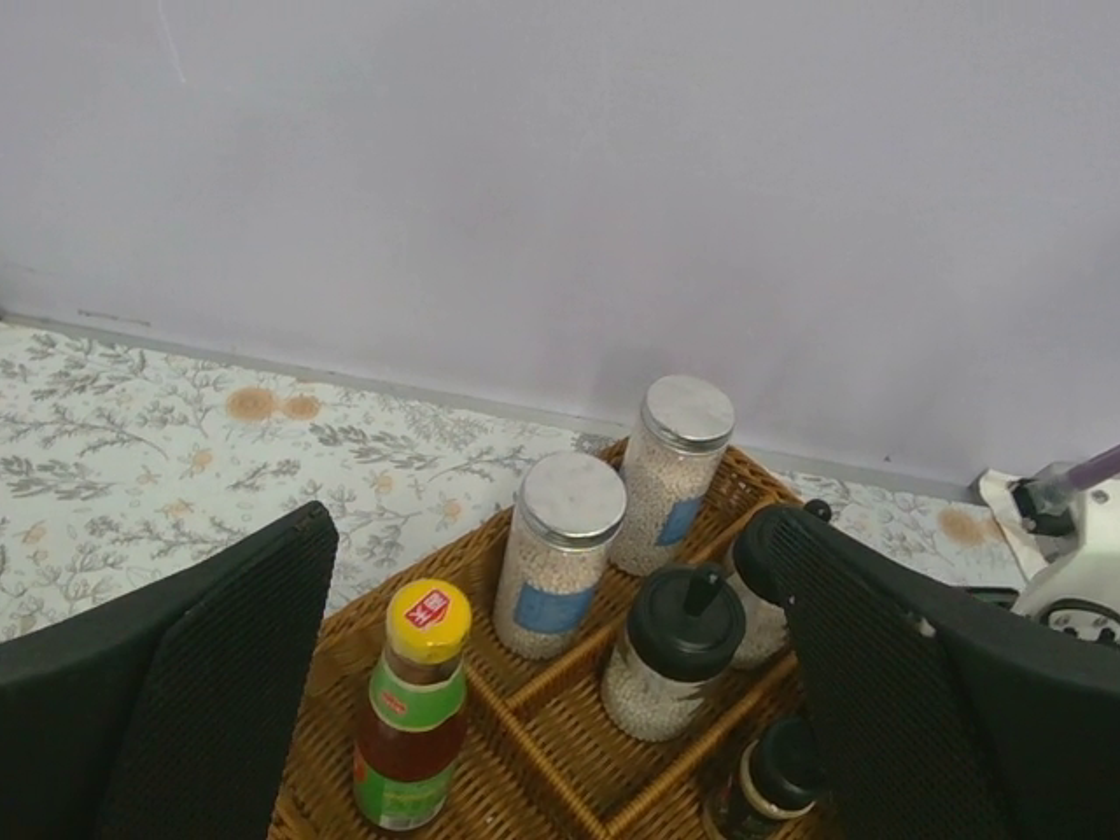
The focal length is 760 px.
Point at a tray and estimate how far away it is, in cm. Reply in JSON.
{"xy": [545, 760], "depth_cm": 39.8}
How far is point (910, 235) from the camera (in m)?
0.530
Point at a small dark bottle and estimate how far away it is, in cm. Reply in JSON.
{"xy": [772, 791], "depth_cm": 37.1}
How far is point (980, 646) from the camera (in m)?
0.080
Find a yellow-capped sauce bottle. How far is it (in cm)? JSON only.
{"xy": [412, 709], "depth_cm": 31.3}
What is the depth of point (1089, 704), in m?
0.061
